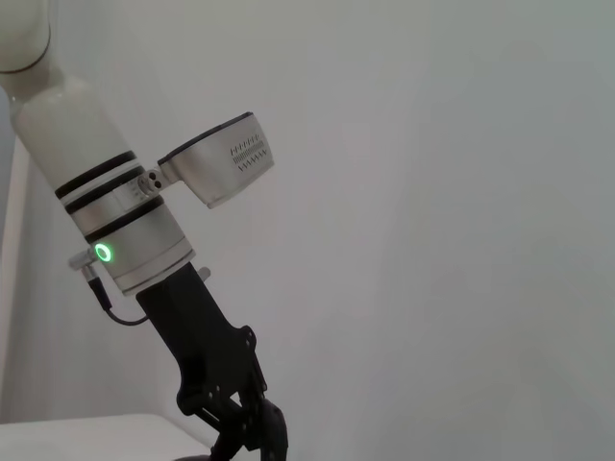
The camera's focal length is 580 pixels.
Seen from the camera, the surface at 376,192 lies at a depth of 586 mm.
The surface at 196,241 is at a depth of 826 mm.
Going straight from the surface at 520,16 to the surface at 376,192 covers 202 mm.
